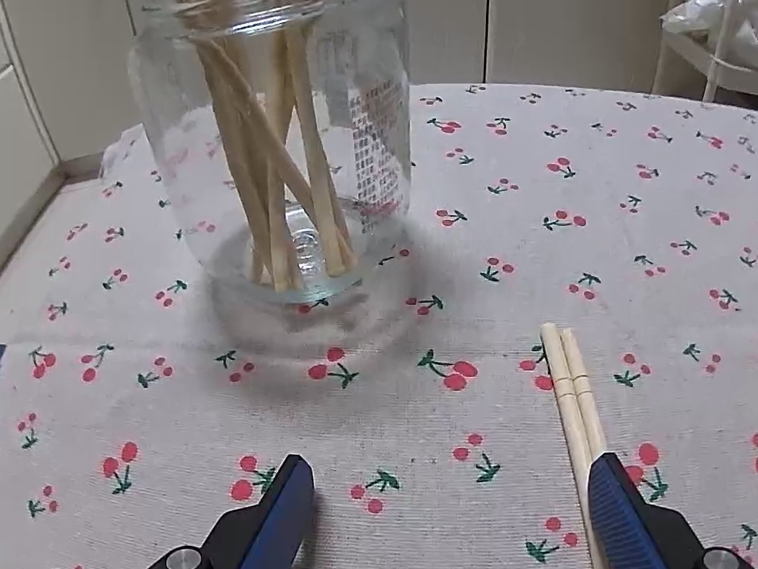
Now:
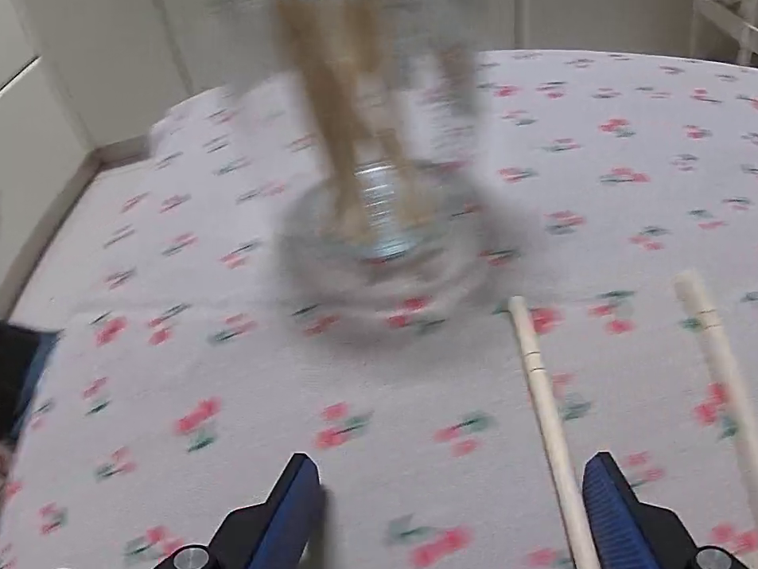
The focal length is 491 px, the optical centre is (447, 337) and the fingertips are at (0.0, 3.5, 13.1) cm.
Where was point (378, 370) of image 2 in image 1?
[294, 421]
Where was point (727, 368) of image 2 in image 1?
[658, 426]
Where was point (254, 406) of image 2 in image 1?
[175, 451]
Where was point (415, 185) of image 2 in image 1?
[342, 228]
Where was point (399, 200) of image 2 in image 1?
[326, 244]
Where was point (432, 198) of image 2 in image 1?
[359, 242]
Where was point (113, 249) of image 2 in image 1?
[55, 278]
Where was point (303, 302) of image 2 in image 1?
[226, 347]
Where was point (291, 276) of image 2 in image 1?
[216, 319]
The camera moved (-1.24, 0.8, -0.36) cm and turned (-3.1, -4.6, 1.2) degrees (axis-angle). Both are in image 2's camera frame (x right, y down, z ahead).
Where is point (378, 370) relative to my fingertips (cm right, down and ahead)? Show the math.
Match in image 1: (294, 421)
Lens distortion: too large to triangulate
Depth ≈ 14.5 cm
Right of the camera = (x - centre x) · depth / focal length = (378 - 447) · 14.5 / 491 = -2.0 cm
Down from the camera = (y - centre y) · depth / focal length = (370 - 337) · 14.5 / 491 = 1.0 cm
From the fingertips = (right, down, depth) - fingertips = (-2.0, 1.0, 14.5) - (0.0, 3.5, 13.1) = (-2.0, -2.5, 1.4) cm
Between the fingers? no
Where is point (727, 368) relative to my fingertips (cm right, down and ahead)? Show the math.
Match in image 1: (658, 426)
Lens distortion: too large to triangulate
Depth ≈ 13.6 cm
Right of the camera ≈ 8.8 cm
Down from the camera ≈ 1.0 cm
From the fingertips = (right, down, depth) - fingertips = (8.8, 1.0, 13.6) - (0.0, 3.5, 13.1) = (8.8, -2.5, 0.5) cm
Between the fingers? no
